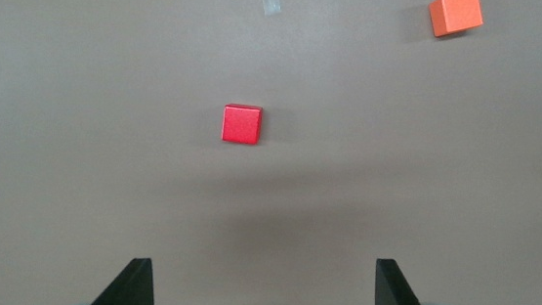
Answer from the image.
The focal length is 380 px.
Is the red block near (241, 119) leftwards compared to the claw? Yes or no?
Yes
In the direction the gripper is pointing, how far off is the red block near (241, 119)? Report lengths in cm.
Looking down the gripper's axis, the fingertips are behind the red block near (241, 119) by 35.8 cm.
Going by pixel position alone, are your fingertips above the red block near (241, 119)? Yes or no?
No.
